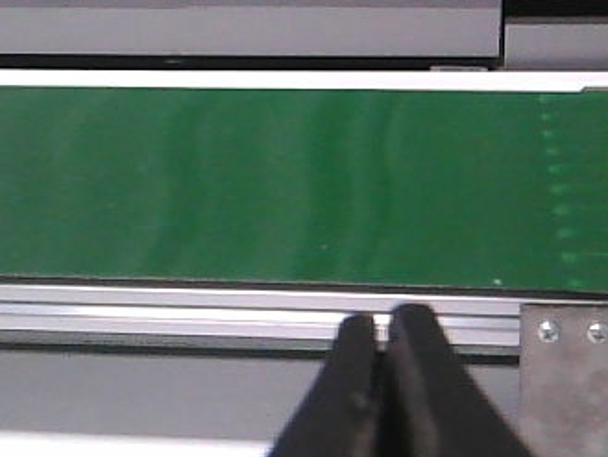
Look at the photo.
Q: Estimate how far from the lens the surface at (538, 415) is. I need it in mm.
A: 317
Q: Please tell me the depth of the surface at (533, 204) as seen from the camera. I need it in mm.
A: 336
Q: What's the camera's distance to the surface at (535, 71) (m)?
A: 0.599
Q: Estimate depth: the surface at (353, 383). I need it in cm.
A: 9.4
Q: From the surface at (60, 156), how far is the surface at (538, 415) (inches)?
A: 8.7
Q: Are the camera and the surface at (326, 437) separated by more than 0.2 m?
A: No.
